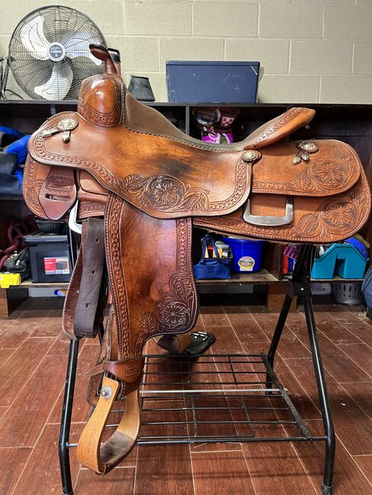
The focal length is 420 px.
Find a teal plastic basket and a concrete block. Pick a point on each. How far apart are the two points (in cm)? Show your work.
Teal plastic basket: at (340, 263), depth ≈ 224.0 cm
Concrete block: at (190, 49), depth ≈ 223.3 cm
Offset in the image plane ≈ 138.1 cm
Depth offset = 224.0 - 223.3 = 0.7 cm
Straight-line distance = √(offset in the image plane² + depth offset²) = √(138.1² + 0.7²) = 138.1 cm
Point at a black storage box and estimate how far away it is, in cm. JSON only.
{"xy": [49, 257], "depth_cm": 210.6}
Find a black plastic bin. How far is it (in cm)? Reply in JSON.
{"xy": [212, 81], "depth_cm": 199.1}
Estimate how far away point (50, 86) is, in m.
2.014
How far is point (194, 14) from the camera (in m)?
2.195
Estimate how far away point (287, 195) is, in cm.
112.8
